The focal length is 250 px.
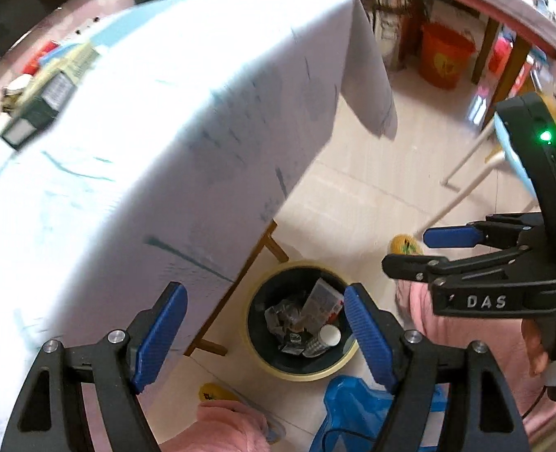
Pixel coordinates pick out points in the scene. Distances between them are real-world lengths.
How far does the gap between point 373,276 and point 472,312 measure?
68.6 centimetres

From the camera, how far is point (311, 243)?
829mm

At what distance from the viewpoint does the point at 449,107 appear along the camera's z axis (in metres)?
0.992

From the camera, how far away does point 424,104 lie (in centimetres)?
101.1

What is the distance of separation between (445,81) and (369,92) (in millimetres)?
1185

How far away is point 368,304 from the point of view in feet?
0.315

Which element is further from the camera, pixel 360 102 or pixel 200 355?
pixel 200 355

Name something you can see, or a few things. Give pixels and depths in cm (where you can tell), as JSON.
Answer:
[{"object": "green box", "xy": [48, 88]}, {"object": "blue stool", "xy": [352, 418], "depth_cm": 46.0}, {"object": "carton", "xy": [321, 300], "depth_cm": 59.4}, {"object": "checked paper cup", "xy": [323, 340], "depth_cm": 56.3}, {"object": "crumpled clear plastic bottle", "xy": [280, 315]}]

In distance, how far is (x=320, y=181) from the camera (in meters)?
0.910

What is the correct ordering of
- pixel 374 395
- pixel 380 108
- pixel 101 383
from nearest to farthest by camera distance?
1. pixel 101 383
2. pixel 380 108
3. pixel 374 395

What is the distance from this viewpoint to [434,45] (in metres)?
0.848

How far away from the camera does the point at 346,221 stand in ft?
2.753

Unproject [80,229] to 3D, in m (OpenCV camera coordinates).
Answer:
(-0.101, 0.003, 0.101)

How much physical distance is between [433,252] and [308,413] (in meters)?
0.671

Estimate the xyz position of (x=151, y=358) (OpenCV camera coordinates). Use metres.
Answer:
(-0.044, 0.047, 0.072)

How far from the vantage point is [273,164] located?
0.653 feet

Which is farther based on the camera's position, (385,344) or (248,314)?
(248,314)

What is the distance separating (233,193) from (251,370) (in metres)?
0.746
